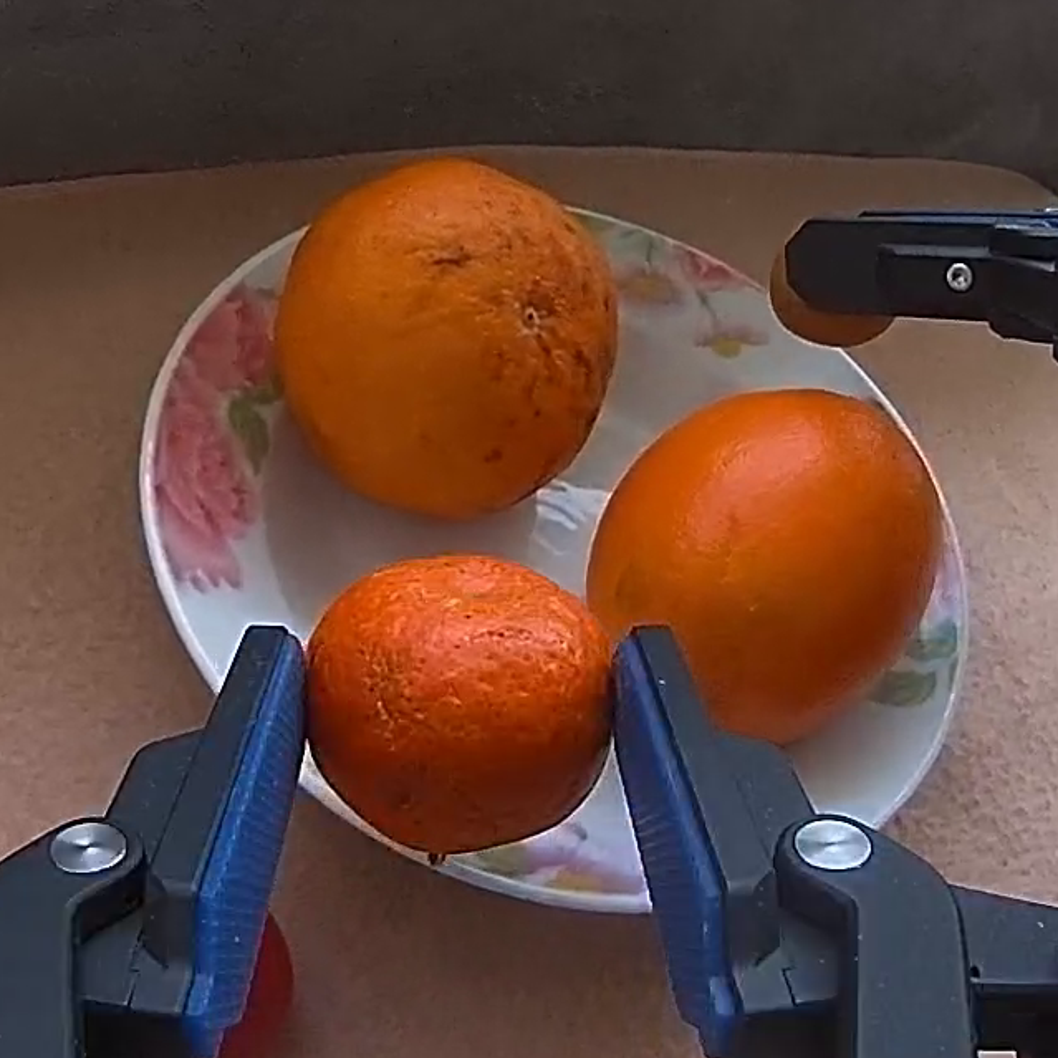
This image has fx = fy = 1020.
1. Teleop here, how wide is the large orange near x=447, y=312 so I can set the jaws, in inches? Just the number.
2.6
2. Looking at this photo, what's the depth of the large orange near x=447, y=312, in inches? Just the number.
7.2
